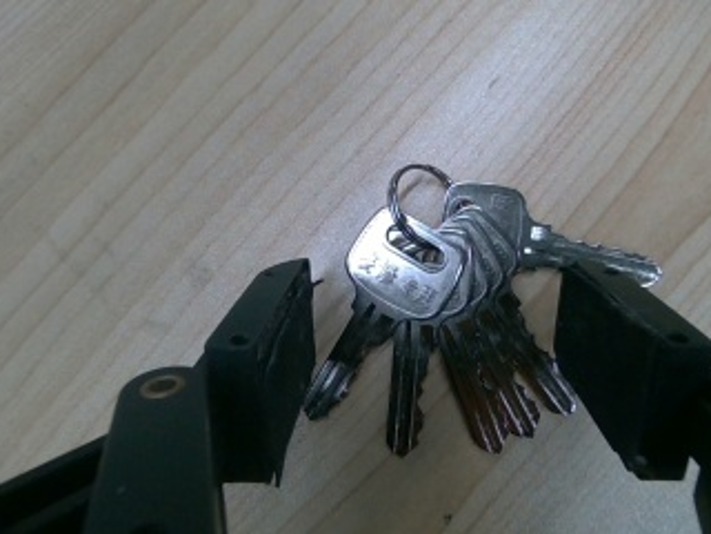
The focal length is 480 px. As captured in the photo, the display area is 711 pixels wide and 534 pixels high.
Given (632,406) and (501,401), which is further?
(501,401)

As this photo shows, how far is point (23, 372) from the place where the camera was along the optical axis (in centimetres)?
12.1

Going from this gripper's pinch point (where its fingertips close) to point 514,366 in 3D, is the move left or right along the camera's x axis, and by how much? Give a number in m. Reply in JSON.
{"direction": "right", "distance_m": 0.019}

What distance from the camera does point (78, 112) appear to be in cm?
12.7

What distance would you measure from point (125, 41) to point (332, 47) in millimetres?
54

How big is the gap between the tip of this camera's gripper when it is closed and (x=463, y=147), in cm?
3.8

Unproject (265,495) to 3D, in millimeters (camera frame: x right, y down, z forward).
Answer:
(-20, 52, 111)

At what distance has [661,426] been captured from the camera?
0.067 m

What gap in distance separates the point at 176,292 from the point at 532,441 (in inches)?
3.56

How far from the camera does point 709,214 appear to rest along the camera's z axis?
0.108m

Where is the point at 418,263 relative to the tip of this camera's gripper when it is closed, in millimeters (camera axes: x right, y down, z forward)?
(-2, -8, 0)

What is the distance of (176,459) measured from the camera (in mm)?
56

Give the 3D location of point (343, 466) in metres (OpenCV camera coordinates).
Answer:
(-0.003, 0.045, 0.110)

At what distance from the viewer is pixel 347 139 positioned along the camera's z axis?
11.9 centimetres

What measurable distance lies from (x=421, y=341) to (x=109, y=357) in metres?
0.075

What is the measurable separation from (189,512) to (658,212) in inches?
4.46

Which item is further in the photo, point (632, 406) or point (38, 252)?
point (38, 252)

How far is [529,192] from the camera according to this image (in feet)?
0.371

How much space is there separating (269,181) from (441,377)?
62 mm

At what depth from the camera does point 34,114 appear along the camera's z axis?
5.06 inches

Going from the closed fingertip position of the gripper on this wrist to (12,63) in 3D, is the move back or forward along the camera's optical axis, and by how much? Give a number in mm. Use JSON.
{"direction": "forward", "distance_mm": 18}

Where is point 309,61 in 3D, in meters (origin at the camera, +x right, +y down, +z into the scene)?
(-0.011, -0.052, 0.123)

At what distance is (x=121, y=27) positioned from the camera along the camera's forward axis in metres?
0.129
